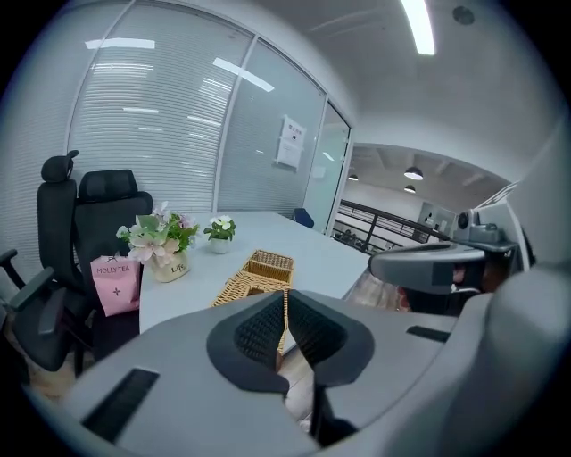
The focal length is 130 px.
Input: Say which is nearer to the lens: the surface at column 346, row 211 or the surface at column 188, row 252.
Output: The surface at column 188, row 252.
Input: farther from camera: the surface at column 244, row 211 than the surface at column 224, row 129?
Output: Yes.
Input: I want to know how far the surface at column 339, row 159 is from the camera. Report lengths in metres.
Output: Around 2.118 m.
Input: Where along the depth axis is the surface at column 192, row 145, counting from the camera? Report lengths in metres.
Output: Around 0.723 m.
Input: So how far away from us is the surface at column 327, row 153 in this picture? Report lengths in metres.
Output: Around 1.835 m.
